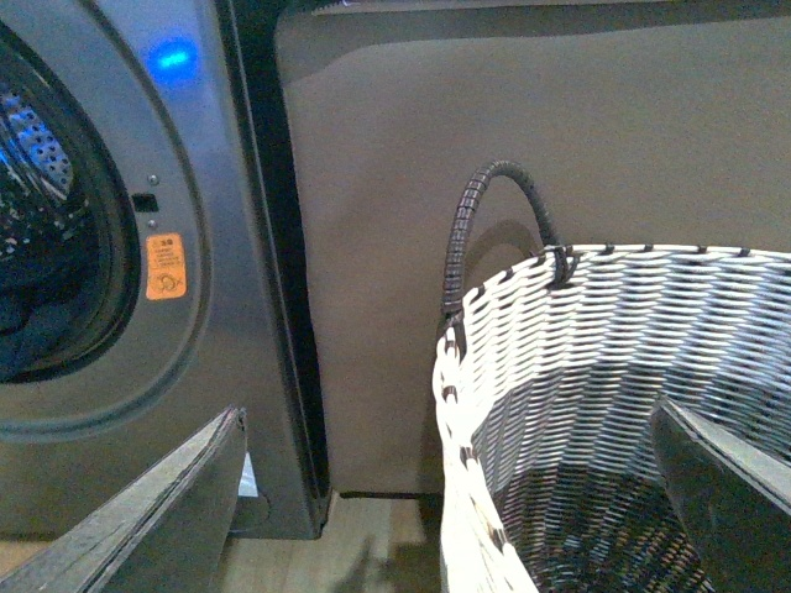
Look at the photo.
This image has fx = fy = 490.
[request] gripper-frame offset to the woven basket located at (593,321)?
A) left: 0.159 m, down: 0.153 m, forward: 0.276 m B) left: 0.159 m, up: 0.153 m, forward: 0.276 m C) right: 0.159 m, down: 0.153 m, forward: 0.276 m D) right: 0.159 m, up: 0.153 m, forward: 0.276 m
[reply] C)
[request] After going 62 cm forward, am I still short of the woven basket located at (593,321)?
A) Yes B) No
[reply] B)
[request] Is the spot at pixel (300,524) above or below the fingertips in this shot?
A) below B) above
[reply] A)
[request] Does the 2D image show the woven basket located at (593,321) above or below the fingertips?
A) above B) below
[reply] A)
